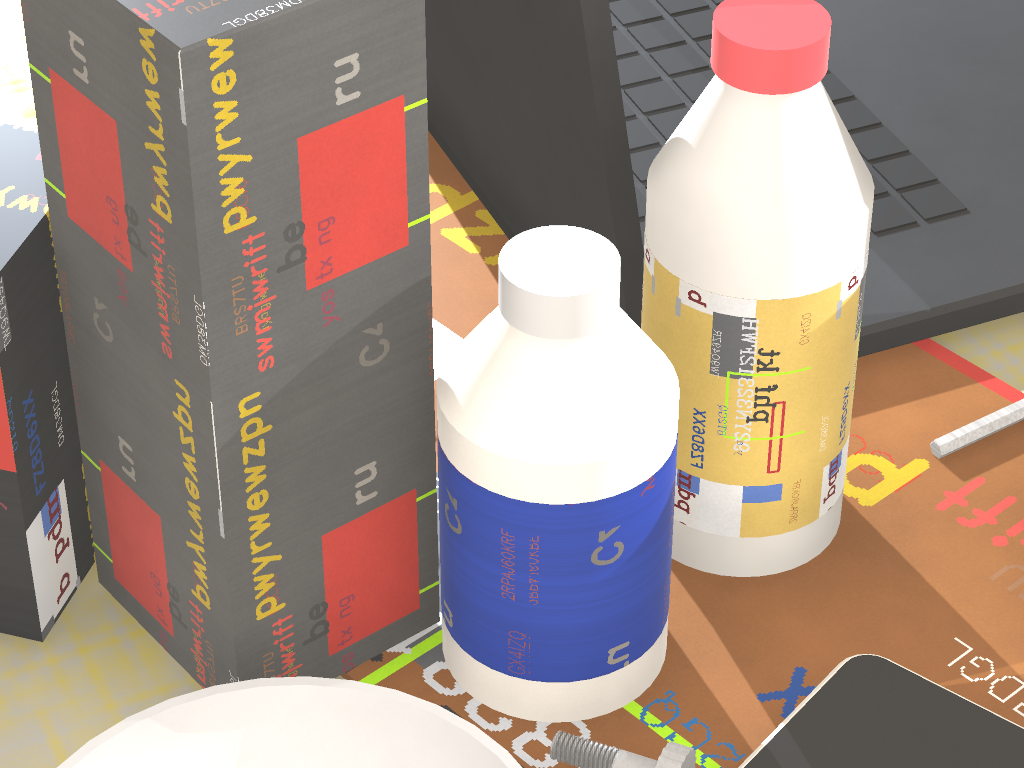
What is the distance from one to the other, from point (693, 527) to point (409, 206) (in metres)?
0.151

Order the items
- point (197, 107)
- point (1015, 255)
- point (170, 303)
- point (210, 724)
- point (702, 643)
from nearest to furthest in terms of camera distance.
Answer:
1. point (197, 107)
2. point (170, 303)
3. point (210, 724)
4. point (702, 643)
5. point (1015, 255)

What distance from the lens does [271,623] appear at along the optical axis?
2.220 ft

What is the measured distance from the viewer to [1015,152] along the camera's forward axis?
2.910 feet

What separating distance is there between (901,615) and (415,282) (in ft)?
0.586

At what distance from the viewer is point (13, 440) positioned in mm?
672

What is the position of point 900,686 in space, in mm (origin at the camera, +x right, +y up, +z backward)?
(103, -80, -692)

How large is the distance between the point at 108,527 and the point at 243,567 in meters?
0.068

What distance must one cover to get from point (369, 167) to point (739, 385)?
0.134 m

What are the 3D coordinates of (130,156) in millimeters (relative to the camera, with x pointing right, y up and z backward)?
(-88, 53, -603)

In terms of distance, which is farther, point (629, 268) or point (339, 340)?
point (629, 268)

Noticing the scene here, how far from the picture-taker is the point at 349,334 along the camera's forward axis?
0.640 meters

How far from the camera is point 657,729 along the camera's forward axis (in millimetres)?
691

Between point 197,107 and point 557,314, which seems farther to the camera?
point 557,314

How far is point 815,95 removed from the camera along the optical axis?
0.665 m

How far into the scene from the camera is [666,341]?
2.300 ft

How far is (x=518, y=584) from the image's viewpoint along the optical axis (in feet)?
2.179

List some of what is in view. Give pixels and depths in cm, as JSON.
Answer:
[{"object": "bottle", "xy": [556, 488], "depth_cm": 64.2}]
